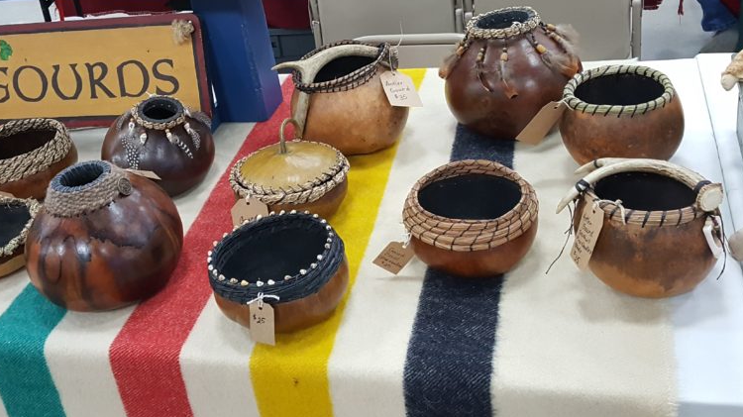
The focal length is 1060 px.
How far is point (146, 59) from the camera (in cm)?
170.4
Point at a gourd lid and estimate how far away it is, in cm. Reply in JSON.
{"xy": [289, 170], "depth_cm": 144.7}
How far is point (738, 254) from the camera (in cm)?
127.0
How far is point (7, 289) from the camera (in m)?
1.436
